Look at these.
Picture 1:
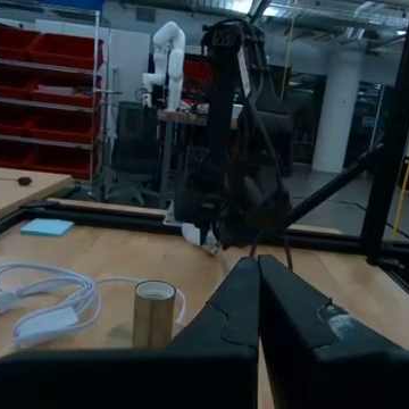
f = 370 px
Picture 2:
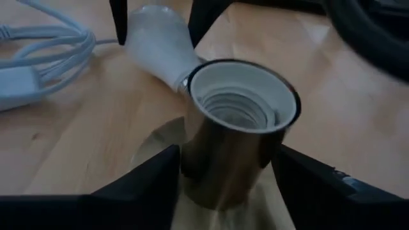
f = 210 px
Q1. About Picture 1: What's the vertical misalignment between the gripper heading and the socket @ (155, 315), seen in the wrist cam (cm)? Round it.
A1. down by 17 centimeters

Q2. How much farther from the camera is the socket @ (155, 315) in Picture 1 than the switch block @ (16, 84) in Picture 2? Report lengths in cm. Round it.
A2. 23 centimeters

